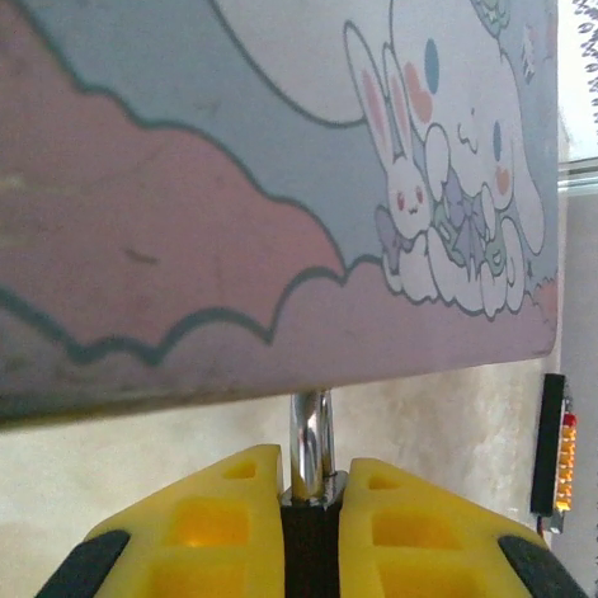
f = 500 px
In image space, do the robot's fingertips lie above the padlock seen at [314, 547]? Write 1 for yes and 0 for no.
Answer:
1
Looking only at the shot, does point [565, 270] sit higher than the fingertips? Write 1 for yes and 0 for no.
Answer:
1
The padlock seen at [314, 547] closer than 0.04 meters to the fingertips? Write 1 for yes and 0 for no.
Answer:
1
